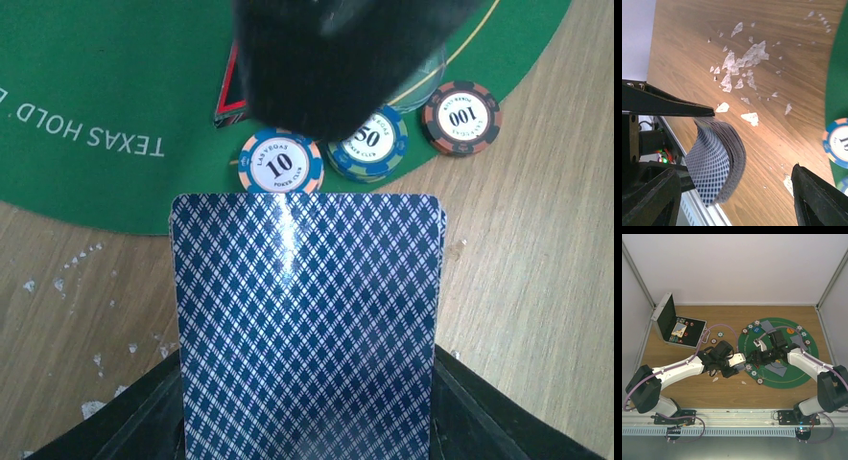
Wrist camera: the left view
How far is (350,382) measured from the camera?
0.079 m

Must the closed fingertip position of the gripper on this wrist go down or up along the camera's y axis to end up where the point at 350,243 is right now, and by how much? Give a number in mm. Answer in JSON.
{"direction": "up", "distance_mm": 32}

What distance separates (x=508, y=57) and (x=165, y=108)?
0.620 ft

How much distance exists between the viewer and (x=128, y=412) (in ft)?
0.199

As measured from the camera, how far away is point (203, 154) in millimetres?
198

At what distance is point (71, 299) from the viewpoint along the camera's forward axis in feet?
0.621

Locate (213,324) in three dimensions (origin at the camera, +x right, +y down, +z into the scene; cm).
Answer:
(-1.9, 1.8, 7.7)

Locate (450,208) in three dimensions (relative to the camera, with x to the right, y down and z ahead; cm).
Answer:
(7.5, -1.3, 19.3)

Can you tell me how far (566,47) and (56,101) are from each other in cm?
28.3

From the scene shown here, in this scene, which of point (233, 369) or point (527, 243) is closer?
point (233, 369)

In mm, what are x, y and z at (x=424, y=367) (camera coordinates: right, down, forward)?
(25, 28, 78)

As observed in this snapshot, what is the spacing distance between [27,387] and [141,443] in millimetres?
170

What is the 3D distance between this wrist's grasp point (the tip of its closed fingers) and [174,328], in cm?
11.3

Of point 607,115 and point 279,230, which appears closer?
point 279,230

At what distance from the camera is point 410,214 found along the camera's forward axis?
0.246 feet

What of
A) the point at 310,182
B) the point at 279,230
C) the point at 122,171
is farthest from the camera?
the point at 122,171

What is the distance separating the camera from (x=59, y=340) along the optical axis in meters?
0.186

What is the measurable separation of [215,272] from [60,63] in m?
0.206

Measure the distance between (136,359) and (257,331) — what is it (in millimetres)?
137

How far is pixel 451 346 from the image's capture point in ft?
0.601

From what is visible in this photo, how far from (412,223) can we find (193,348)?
0.052 m

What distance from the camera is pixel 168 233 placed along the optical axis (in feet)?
0.629

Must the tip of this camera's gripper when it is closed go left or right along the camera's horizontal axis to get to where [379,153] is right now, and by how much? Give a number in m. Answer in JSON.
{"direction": "right", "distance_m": 0.035}

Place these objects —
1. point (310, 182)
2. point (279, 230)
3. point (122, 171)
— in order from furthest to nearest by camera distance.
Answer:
point (122, 171) → point (310, 182) → point (279, 230)

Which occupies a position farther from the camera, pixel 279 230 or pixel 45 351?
pixel 45 351

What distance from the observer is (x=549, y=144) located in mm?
197

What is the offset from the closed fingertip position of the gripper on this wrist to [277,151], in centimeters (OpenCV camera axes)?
(-1.4, -7.4, 8.5)
